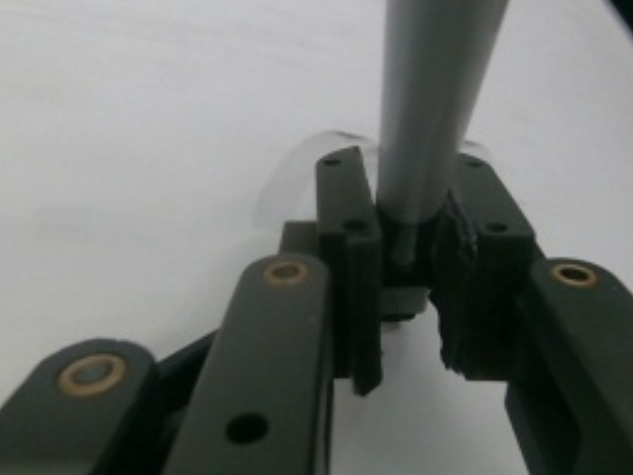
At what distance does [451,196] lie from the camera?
93 mm

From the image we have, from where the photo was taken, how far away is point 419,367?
0.376ft

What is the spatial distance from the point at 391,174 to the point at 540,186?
0.286 ft

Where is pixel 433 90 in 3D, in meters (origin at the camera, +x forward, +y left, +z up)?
(0.070, -0.016, 0.019)

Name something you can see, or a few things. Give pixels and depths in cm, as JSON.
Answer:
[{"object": "grey marker", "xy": [446, 53], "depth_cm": 6.5}]

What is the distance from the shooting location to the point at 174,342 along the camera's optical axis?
0.334 feet

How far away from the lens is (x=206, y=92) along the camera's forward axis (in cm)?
12.8

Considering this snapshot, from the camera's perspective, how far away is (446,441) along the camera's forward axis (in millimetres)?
111

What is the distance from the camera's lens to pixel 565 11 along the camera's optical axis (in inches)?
7.81

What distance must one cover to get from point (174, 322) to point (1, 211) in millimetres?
37

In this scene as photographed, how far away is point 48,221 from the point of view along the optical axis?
10.4 centimetres

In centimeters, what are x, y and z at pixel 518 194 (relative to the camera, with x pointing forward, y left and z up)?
(15.1, -5.8, 1.3)

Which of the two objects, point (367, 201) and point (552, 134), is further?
point (552, 134)

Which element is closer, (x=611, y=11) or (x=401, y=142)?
(x=401, y=142)

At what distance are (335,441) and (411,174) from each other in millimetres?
54

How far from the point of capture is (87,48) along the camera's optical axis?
4.81 inches

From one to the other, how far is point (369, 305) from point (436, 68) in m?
0.038

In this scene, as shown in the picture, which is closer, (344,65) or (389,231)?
(389,231)
